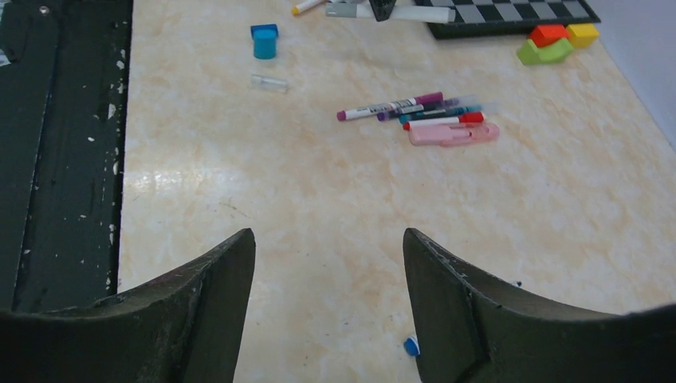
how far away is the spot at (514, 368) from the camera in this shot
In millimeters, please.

61 mm.

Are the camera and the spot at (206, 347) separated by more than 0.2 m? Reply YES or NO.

NO.

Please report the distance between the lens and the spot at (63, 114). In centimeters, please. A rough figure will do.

32 cm.

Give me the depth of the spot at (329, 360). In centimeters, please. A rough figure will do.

28 cm.

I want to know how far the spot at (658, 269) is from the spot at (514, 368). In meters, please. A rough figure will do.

0.48 m.

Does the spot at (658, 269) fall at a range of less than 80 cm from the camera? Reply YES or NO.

YES.

